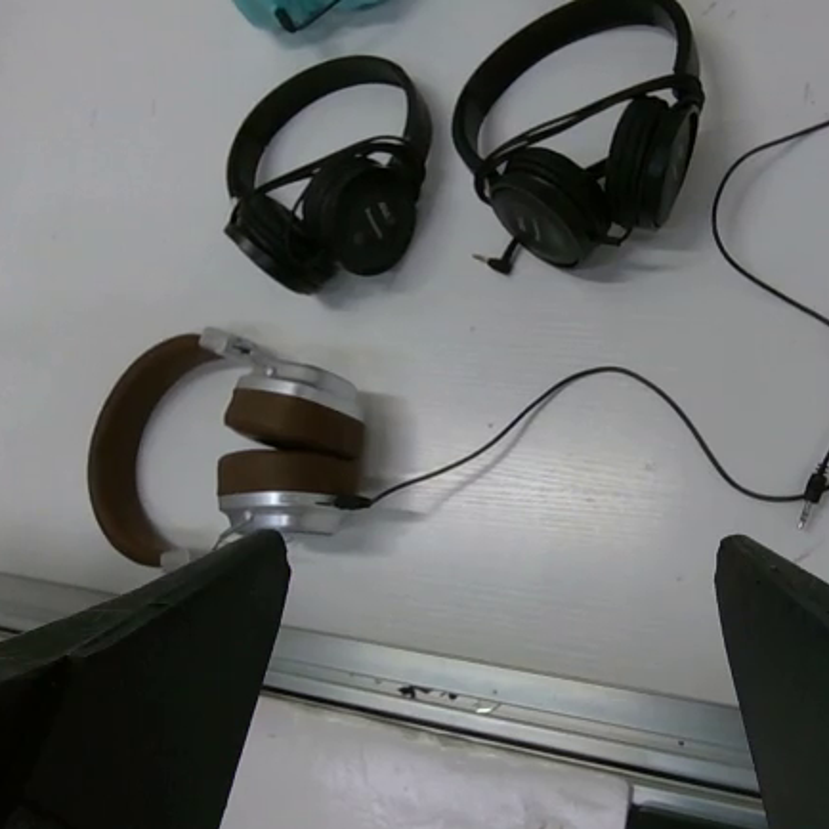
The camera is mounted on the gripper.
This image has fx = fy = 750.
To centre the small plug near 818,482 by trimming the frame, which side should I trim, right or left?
left

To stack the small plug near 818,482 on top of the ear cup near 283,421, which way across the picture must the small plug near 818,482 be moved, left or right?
left

